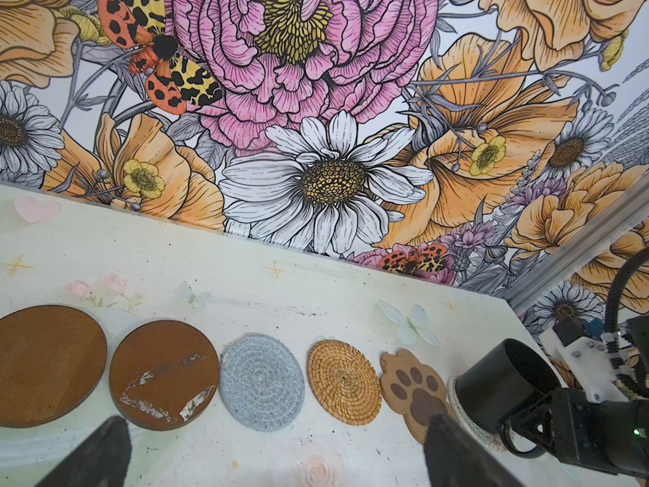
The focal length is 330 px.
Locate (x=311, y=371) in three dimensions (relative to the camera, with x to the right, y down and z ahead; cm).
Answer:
(-1.9, 15.0, 41.6)

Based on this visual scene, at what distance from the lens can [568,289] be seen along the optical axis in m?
0.791

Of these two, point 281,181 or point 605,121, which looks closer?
point 281,181

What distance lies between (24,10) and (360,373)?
1.822ft

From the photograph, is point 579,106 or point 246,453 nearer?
point 246,453

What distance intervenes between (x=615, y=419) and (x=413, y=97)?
0.400 m

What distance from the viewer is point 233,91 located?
1.371 ft

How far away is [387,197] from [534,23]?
276 mm

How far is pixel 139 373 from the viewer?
305 mm

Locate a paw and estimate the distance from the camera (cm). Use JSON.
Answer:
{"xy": [415, 394], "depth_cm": 47.6}

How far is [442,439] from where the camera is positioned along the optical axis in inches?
3.81

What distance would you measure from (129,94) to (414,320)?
1.784 ft

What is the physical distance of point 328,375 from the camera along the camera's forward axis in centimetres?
42.5

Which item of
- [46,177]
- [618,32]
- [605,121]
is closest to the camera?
[46,177]

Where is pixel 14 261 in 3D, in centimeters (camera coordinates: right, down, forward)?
(-34.6, 1.9, 32.6)

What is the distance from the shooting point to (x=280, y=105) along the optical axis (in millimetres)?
444

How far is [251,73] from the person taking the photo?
0.410m

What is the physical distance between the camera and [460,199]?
630mm
